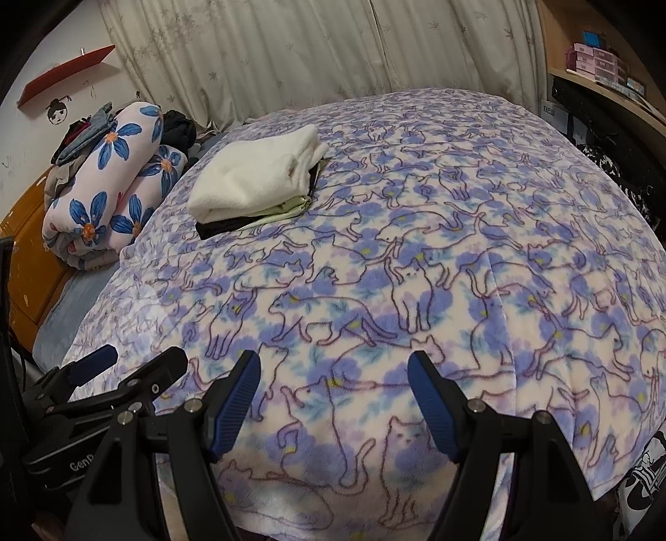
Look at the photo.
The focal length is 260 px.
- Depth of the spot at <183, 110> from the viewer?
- ~1040 millimetres
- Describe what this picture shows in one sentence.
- A black and blue robot gripper faces a bed covered with a purple and white cat-patterned blanket, with a small stack of folded fabric on it and a pile of bedding and clothes at the left.
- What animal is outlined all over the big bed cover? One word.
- Cat
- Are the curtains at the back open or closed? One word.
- Closed
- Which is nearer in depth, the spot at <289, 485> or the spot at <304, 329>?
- The spot at <289, 485>
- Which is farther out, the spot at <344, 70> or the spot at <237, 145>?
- The spot at <344, 70>
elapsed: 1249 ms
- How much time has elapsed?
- 1249 ms have elapsed.
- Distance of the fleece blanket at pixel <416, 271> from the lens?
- ~319 millimetres
